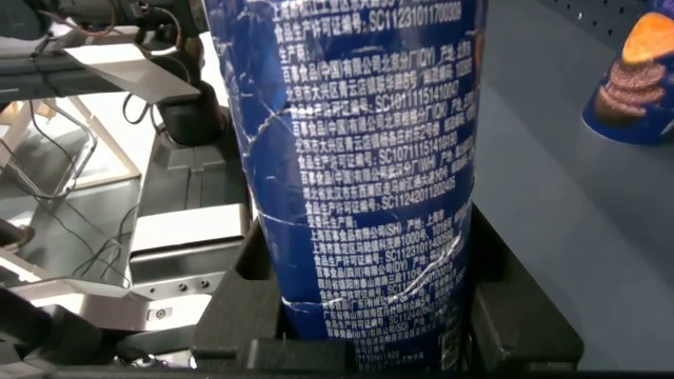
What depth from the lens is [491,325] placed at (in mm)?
72

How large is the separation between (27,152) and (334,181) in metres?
2.412

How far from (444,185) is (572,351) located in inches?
1.57

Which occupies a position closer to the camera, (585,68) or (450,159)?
(450,159)

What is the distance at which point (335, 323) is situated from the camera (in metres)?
0.072

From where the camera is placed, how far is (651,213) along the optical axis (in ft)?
0.860

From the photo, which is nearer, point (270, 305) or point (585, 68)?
point (270, 305)

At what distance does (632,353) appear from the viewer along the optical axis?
0.203 metres

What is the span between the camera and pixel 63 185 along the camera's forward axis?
1646 mm

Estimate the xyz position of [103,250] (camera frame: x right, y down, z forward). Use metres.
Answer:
(-0.946, 0.256, 1.400)

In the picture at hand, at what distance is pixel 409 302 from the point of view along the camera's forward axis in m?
0.070

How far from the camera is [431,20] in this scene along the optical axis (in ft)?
0.172

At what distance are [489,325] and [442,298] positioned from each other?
0.011 meters

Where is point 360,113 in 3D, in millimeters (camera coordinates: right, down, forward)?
(4, -12, 56)

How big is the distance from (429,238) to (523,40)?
1.507ft

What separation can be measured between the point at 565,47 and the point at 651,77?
18.9 cm

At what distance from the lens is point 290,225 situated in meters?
0.066

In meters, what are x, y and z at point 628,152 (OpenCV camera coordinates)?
(0.255, -0.031, 0.301)

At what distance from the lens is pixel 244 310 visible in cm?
7.6

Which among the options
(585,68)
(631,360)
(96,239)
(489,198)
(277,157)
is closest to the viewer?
(277,157)

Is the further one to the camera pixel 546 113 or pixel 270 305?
pixel 546 113

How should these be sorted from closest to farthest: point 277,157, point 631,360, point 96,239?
point 277,157 → point 631,360 → point 96,239

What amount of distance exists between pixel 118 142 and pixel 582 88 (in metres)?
1.730
